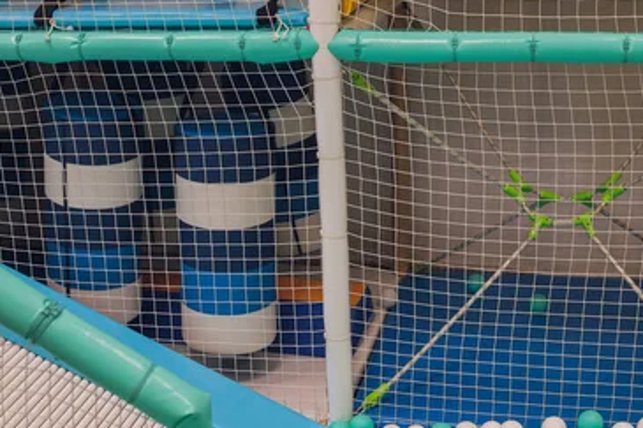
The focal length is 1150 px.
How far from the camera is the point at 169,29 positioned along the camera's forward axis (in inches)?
125

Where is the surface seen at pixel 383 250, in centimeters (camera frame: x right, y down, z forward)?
(23, 14, 430)

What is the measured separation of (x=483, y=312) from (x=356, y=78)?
3.73 feet

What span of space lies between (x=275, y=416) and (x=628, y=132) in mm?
1651

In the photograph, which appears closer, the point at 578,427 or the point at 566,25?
the point at 578,427

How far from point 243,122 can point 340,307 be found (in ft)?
2.06

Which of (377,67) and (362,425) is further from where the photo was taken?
(377,67)

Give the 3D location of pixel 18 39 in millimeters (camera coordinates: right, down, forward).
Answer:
(-822, -472, 3167)

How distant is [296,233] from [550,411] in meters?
1.03

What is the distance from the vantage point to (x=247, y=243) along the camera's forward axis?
3495mm

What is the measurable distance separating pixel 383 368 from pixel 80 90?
1.29 meters

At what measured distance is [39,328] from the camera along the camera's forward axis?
5.10ft

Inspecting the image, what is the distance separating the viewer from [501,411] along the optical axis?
346 centimetres

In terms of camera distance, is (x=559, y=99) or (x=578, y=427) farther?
(x=559, y=99)

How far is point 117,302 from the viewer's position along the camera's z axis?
371 cm

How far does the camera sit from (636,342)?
12.2 feet

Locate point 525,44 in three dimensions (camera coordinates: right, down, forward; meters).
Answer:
(0.52, -0.43, 2.93)

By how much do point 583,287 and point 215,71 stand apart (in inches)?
60.3

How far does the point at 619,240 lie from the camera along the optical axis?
4189 mm

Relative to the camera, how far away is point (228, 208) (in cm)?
345

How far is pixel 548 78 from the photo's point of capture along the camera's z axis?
13.3 feet
